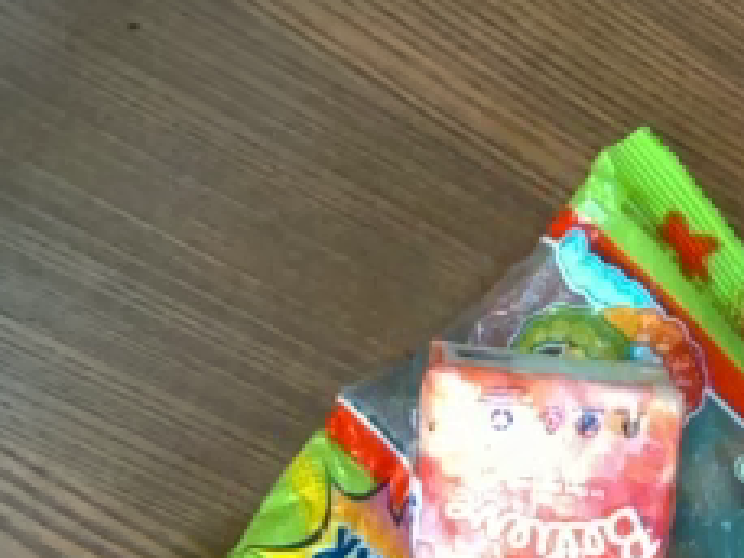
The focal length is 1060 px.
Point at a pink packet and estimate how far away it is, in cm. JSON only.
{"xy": [547, 429], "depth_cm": 20.7}
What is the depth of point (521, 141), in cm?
25.5
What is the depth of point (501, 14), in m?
0.250
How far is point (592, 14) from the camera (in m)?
0.252
